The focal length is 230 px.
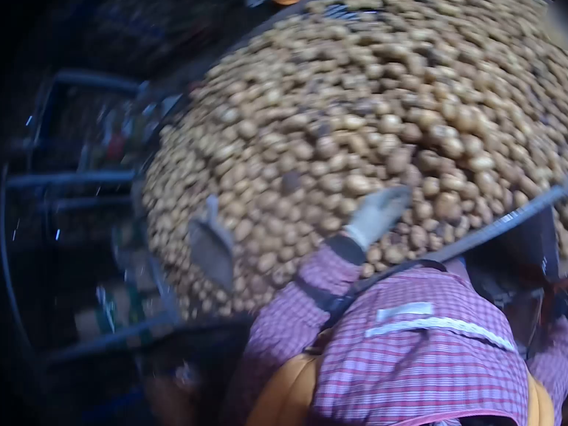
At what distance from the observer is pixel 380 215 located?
36.9cm

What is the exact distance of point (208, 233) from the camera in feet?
2.167

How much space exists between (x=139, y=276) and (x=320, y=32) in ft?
5.111

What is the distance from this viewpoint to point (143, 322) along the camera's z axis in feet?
3.977

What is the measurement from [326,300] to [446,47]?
0.671 m

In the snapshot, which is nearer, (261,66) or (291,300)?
(291,300)

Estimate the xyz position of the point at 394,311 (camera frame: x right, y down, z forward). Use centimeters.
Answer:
(12.6, 11.7, 22.5)

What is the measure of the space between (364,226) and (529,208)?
44.3 centimetres

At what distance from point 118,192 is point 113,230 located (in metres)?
0.609

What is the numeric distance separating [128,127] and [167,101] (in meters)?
0.513

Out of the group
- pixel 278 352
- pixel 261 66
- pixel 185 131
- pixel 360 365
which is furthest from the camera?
pixel 185 131

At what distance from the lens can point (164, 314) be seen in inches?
48.08

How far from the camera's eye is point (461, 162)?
0.368 meters

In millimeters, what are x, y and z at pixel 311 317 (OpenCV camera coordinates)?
(43, 181, 361)

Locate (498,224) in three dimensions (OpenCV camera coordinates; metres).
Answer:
(0.488, 0.024, 0.345)

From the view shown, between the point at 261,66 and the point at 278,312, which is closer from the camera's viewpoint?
the point at 278,312

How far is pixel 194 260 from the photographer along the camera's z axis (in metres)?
0.736

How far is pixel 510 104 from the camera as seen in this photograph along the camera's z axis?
0.940 feet

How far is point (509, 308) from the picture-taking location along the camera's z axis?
0.388 m

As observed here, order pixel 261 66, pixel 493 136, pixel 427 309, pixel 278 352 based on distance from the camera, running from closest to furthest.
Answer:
pixel 427 309 < pixel 278 352 < pixel 493 136 < pixel 261 66

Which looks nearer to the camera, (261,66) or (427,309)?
(427,309)

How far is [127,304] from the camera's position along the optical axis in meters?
1.153

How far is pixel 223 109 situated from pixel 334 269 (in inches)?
22.91
